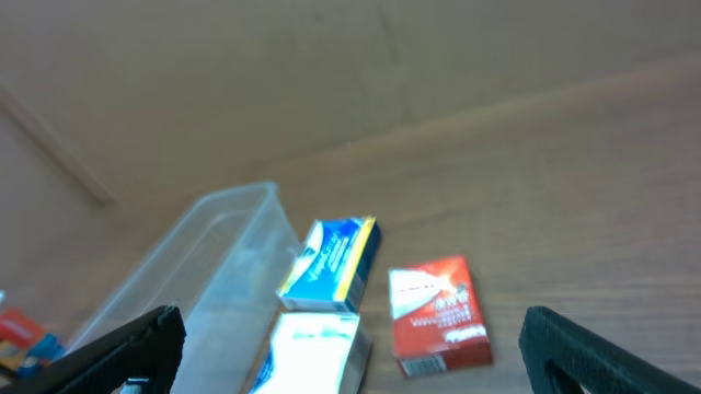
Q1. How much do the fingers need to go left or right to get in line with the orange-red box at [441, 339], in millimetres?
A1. Right by 69 millimeters.

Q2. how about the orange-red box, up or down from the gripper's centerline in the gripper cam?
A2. Down.

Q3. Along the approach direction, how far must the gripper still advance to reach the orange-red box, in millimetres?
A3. 123 millimeters.

